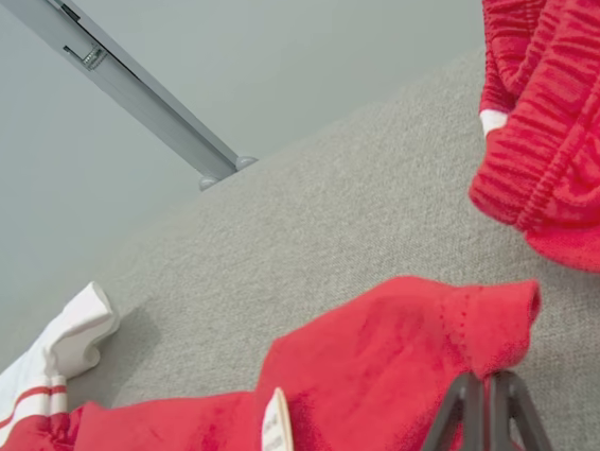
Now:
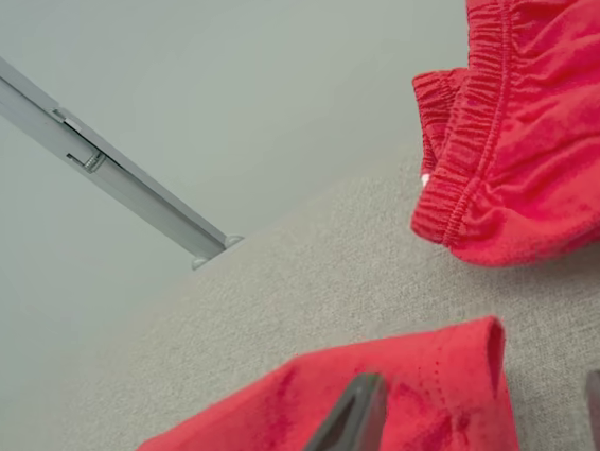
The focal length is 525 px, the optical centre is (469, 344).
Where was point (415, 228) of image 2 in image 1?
[475, 197]
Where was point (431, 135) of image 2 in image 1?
[500, 53]
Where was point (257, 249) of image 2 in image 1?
[259, 184]
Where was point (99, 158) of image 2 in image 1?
[99, 54]
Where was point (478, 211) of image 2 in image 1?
[582, 183]
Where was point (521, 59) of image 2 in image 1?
out of view
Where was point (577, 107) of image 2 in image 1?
out of view
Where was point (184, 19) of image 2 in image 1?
out of view
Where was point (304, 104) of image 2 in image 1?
[334, 9]
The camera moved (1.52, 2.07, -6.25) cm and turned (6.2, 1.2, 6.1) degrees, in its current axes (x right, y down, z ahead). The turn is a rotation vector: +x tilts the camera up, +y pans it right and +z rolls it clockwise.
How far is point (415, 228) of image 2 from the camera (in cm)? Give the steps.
Same point in image 1: (475, 197)
Lens distortion: small
Corrected for the turn = (475, 197) rotated by (-6.2, -1.2, -6.1) degrees = (452, 257)
Disparity in x = 452 - 415 = 37 px
Pixels from centre = 452 - 469 = -17 px
Depth = (focal length * move right - pixels from centre * move ahead) / disparity = (525 * 1.52 - (-17) * (-6.25)) / 37 = (798 - 106.25) / 37 = 691.75 / 37 = 18.7 cm
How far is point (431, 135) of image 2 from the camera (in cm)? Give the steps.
Same point in image 1: (500, 53)
Lens distortion: small
Corrected for the turn = (500, 53) rotated by (-6.2, -1.2, -6.1) degrees = (461, 122)
Disparity in x = 461 - 431 = 30 px
Pixels from centre = 461 - 469 = -8 px
Depth = (focal length * move right - pixels from centre * move ahead) / disparity = (525 * 1.52 - (-8) * (-6.25)) / 30 = (798 - 50) / 30 = 748 / 30 = 24.9 cm
